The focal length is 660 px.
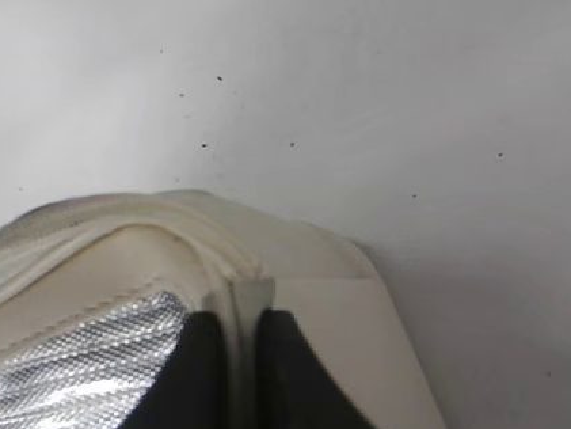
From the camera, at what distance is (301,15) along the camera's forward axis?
26.6 cm

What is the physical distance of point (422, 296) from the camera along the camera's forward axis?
245 mm

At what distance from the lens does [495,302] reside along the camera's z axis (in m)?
0.23

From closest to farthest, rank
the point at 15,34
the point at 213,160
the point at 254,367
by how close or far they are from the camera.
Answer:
1. the point at 254,367
2. the point at 213,160
3. the point at 15,34

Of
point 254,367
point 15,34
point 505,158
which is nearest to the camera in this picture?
point 254,367

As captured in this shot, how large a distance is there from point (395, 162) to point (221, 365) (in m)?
0.17

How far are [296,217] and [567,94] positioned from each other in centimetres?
10.4

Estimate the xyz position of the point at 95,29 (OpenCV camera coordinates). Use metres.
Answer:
(-0.087, -0.085, 0.303)

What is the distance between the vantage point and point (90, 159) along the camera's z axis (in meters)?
0.30

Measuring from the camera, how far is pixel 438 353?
0.24 meters

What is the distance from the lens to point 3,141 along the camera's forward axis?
0.32 m

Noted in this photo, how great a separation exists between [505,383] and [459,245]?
0.05 m

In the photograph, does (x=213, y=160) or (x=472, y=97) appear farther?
(x=213, y=160)

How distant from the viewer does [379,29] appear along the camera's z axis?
254 mm

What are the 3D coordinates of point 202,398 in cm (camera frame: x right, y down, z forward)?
(-1.1, 2.4, 8.7)

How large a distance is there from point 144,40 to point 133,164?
0.06 meters

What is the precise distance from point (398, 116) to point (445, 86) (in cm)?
1.9

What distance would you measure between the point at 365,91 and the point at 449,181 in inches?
1.83

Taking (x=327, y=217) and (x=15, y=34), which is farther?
(x=15, y=34)

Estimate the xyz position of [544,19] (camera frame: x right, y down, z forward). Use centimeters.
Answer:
(8.7, -6.6, 23.3)

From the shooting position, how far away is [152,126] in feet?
0.95

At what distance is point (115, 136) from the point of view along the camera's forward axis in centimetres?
29.6

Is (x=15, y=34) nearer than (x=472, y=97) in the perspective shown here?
No
